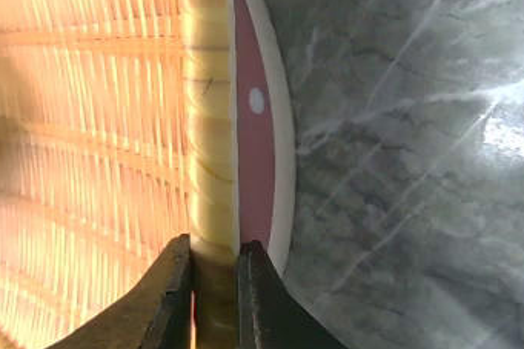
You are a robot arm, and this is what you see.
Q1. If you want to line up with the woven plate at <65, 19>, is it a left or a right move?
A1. Left.

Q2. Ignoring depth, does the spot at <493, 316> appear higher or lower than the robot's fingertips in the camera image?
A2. Lower.

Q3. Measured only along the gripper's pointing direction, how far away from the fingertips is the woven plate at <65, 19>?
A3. About 74mm.

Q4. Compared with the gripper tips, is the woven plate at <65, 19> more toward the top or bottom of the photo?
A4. Top.

